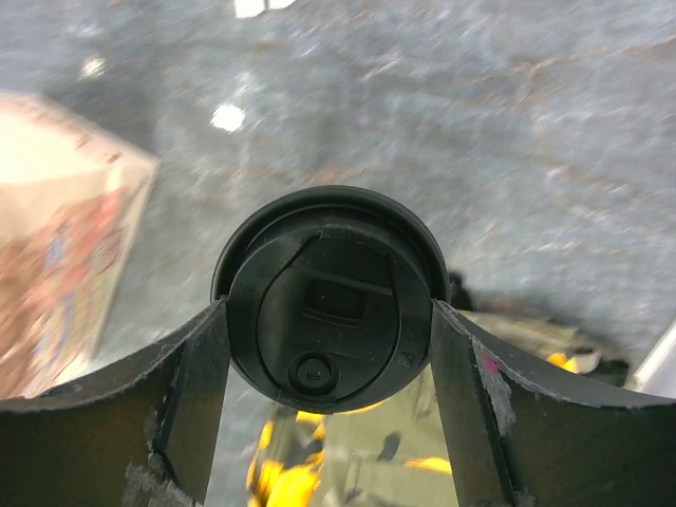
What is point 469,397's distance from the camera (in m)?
0.105

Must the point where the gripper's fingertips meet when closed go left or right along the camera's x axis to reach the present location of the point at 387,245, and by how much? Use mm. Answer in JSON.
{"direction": "right", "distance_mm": 19}

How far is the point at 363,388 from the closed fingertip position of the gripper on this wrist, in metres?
0.032

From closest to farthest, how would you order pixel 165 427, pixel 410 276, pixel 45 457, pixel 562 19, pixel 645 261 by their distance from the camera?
pixel 45 457
pixel 165 427
pixel 410 276
pixel 562 19
pixel 645 261

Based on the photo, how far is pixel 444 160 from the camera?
0.286 m

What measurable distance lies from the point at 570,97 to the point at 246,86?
0.218 meters

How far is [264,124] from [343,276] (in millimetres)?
194

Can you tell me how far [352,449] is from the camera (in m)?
0.316

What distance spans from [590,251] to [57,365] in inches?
15.81

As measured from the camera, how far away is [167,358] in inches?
3.67

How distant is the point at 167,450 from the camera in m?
0.089

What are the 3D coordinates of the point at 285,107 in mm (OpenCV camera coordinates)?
(-36, -105, 293)

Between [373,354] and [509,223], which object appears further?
[509,223]

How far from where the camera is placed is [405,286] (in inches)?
5.63

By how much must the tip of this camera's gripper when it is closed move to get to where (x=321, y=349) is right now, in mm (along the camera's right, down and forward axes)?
(-3, 14, 1)

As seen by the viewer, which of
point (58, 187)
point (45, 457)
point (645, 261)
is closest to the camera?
point (45, 457)

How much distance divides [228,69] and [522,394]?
0.289m

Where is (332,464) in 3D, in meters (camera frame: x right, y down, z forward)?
(-0.003, 0.169, 0.331)

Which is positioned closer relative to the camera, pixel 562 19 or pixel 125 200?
pixel 562 19

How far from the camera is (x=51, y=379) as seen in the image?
31.4cm

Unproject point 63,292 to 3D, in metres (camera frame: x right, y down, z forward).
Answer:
(-0.180, 0.025, 0.271)

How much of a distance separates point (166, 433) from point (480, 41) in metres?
0.279

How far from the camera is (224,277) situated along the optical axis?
156mm

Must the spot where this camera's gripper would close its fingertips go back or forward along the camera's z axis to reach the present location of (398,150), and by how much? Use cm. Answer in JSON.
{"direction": "forward", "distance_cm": 14.0}

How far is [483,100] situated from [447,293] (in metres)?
0.176

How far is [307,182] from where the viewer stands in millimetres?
305

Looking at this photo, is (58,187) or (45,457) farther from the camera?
(58,187)
